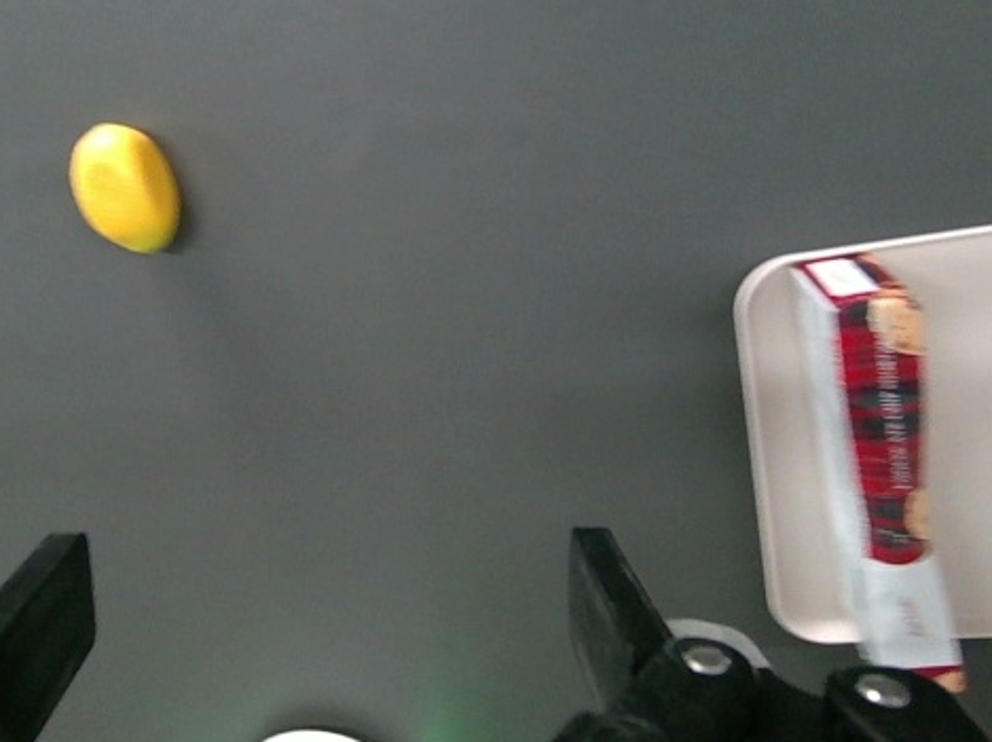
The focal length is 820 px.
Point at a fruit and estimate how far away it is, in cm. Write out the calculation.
Location: (127, 184)
Edge pixels: (93, 127), (155, 249)
Size in pixels = sqrt((155 - 93)^2 + (249 - 127)^2) = 137 px
Physical size: about 8.6 cm
Depth = focal length * physical size / size in pixels = 820 * 8.6 / 137 = 51.5 cm
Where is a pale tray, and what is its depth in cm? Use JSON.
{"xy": [990, 409], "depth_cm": 47.5}
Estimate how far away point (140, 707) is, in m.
0.665
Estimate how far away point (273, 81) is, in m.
0.507
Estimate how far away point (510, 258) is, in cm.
50.7
